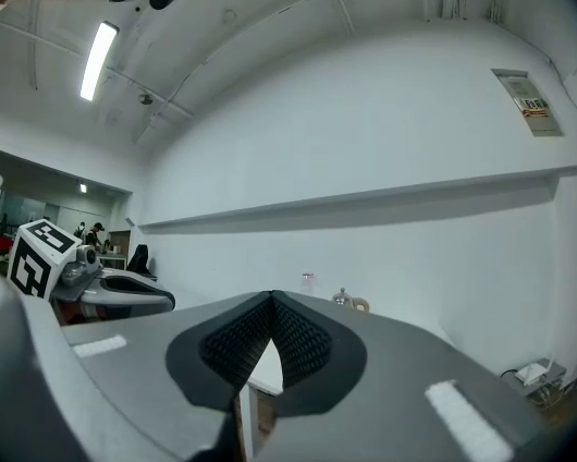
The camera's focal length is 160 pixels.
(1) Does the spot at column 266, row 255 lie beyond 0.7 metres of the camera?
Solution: yes
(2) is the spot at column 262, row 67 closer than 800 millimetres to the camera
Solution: no
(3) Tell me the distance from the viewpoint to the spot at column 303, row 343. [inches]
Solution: 3.3
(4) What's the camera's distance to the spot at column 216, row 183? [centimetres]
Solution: 129.5
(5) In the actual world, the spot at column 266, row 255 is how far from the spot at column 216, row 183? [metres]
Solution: 0.756
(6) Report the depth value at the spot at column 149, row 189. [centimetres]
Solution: 218.5
